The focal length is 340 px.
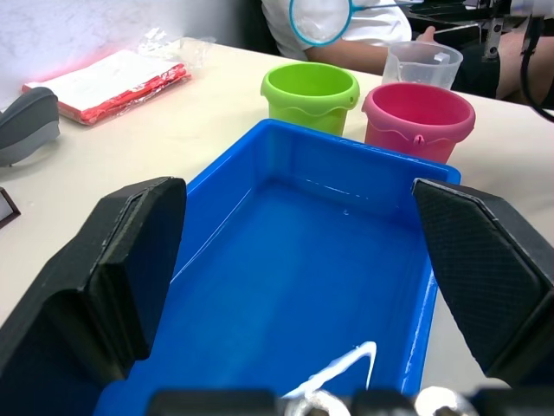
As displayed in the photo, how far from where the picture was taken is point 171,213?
0.082 m

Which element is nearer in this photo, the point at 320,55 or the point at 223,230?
the point at 223,230

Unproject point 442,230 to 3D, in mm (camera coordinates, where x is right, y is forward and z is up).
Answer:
(41, 82, -6)

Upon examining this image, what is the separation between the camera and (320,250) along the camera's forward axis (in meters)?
0.311

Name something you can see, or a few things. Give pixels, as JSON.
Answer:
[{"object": "clear cup", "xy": [421, 63]}]

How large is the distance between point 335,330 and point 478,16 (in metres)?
0.326

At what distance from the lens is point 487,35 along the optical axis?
0.326m

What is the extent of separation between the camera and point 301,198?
359 mm

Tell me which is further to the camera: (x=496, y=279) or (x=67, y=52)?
(x=67, y=52)

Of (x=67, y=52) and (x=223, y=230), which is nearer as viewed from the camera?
(x=223, y=230)

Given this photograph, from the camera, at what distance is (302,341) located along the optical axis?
0.796 feet

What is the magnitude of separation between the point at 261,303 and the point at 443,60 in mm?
415

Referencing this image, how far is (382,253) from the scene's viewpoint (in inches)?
12.16

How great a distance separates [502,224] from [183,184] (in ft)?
0.243

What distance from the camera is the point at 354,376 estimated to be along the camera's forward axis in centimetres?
22.1

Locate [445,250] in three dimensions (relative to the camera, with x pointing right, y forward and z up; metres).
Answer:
(0.041, 0.081, -0.011)

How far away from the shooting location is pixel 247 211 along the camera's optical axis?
1.108 feet

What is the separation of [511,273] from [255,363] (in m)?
0.203
